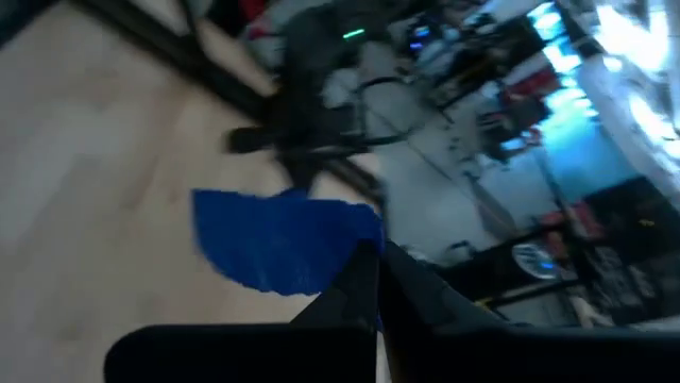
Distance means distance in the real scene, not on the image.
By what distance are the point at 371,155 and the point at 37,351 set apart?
32.33 inches

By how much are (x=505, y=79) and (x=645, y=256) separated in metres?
2.993

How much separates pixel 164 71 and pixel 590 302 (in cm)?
292.6

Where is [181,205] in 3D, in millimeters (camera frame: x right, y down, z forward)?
(-234, 18, 498)

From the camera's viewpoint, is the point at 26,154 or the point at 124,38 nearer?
the point at 26,154

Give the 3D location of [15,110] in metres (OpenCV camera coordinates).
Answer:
(-0.379, -0.096, 0.396)

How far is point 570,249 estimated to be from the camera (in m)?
2.608

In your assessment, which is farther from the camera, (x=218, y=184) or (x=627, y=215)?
(x=627, y=215)

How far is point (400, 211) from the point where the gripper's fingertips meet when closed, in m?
2.779

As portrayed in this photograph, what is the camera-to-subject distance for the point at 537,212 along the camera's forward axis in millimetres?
4457

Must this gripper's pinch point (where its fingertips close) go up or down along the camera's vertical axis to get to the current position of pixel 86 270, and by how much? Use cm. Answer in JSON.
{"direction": "down", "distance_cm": 6.7}

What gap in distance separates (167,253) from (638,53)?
561.3 cm

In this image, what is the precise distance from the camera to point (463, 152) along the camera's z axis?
4.876m

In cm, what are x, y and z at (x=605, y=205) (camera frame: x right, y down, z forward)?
(201.1, 9.7, 261.0)

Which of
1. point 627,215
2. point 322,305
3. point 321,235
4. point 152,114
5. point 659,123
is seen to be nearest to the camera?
point 322,305

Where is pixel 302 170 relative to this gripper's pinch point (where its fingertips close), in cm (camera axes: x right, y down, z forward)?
(-6.1, -4.7, 32.3)

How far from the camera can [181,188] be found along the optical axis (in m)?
0.511

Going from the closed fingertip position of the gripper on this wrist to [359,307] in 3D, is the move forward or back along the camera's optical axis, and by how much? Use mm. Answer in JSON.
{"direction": "back", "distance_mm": 46}

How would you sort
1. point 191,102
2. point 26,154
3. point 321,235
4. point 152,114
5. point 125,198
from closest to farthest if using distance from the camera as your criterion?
point 321,235 < point 26,154 < point 125,198 < point 152,114 < point 191,102

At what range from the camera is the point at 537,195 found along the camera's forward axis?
4.459m

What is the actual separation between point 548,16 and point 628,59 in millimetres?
1089

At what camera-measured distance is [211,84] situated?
630mm

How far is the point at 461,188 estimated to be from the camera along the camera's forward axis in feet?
14.181

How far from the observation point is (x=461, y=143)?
4.891 m

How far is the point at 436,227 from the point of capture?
3.246 metres

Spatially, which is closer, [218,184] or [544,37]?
[218,184]

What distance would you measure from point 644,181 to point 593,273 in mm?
788
